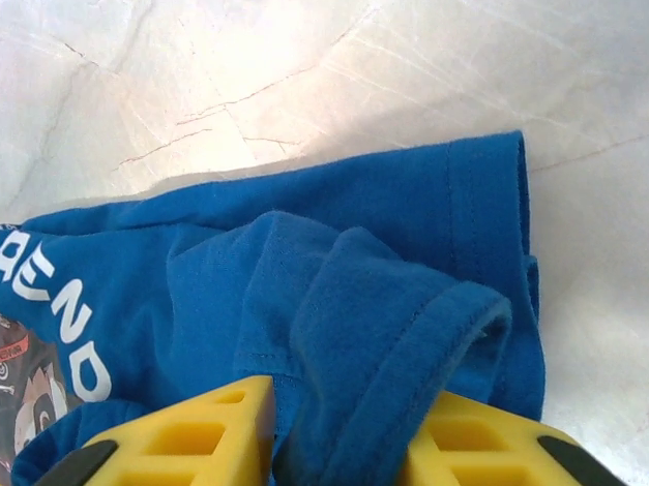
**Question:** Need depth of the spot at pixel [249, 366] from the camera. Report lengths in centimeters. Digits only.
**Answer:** 10.9

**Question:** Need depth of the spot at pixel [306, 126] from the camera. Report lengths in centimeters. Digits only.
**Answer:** 14.9

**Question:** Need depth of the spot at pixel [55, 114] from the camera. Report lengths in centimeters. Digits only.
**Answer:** 22.8

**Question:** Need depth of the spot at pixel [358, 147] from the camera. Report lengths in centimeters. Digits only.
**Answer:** 14.0

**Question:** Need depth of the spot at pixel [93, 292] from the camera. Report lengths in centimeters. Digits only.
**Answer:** 18.3

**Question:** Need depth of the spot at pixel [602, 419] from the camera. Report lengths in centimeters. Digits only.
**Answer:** 11.3

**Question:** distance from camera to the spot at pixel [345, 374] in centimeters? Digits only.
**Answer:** 6.9

